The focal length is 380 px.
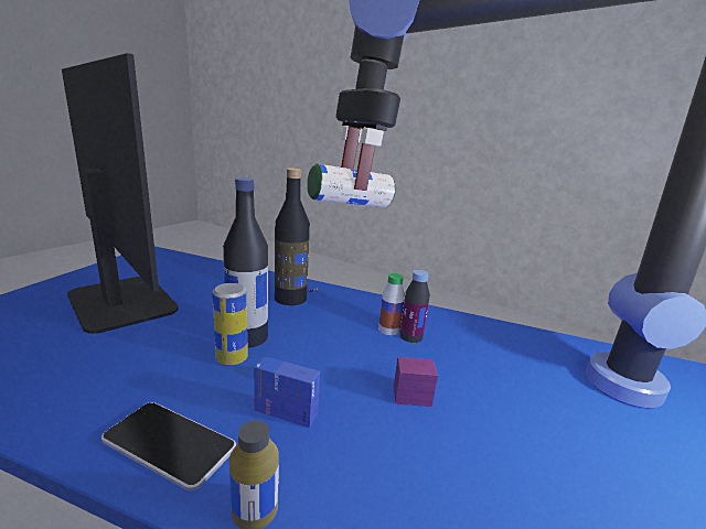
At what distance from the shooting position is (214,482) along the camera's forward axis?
0.441m

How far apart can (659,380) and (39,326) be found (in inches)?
43.65

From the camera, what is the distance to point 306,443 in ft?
1.653

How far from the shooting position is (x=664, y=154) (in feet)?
7.105

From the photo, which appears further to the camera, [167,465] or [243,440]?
[167,465]

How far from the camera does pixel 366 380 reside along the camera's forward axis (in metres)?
0.637

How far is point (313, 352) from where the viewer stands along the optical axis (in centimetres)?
70.3

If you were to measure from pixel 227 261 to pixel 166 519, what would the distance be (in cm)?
36.9

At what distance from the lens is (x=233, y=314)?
0.609 meters

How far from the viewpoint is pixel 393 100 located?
0.510m

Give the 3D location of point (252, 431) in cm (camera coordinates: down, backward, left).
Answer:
(16.6, -37.7, 10.0)

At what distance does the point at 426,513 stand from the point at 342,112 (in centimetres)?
53.6

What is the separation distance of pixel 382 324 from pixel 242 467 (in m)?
0.452

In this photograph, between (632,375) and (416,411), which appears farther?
(632,375)

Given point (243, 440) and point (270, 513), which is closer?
point (243, 440)

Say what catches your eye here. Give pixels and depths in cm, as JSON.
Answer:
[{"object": "can", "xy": [231, 323], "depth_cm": 61.3}, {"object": "bottle", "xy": [392, 305], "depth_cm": 75.8}]

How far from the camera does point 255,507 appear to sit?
15.04 inches

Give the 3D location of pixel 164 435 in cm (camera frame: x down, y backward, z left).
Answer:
(22.0, -48.7, 24.1)
